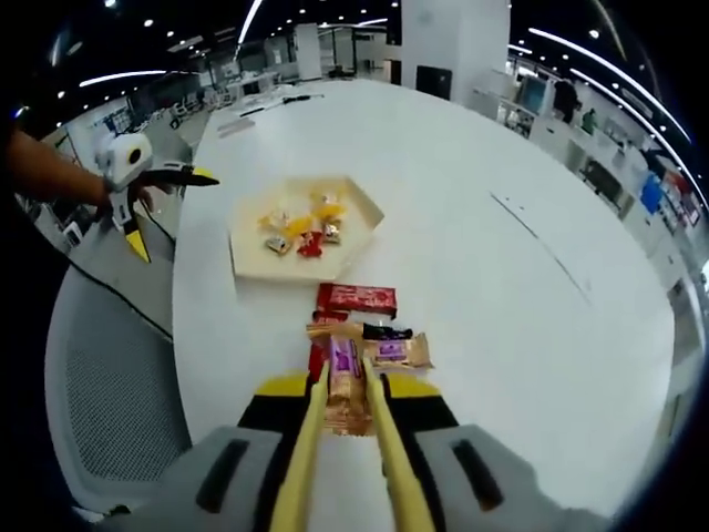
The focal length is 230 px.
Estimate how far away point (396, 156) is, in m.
0.462
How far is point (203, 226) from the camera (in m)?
0.356
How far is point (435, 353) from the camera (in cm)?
21.8
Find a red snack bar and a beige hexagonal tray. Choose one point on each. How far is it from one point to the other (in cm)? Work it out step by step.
Red snack bar: pixel (378, 299), depth ≈ 24.3 cm
Beige hexagonal tray: pixel (255, 261), depth ≈ 29.1 cm
Offset in the image plane ≈ 16.1 cm
Depth offset = 29.1 - 24.3 = 4.8 cm
Straight-line distance = sqrt(offset in the image plane^2 + depth offset^2) = sqrt(16.1^2 + 4.8^2) = 16.8 cm
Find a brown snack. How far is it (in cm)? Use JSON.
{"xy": [388, 354], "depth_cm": 20.0}
